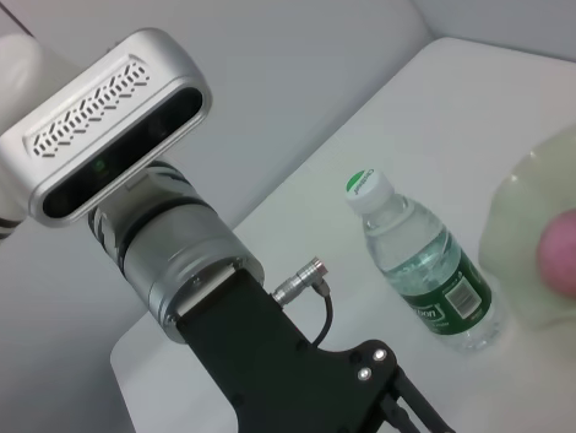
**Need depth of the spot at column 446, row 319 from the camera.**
56.7 cm.

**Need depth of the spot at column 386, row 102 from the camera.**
94.3 cm.

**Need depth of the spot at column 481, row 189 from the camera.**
72.4 cm.

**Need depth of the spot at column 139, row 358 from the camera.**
88.2 cm.

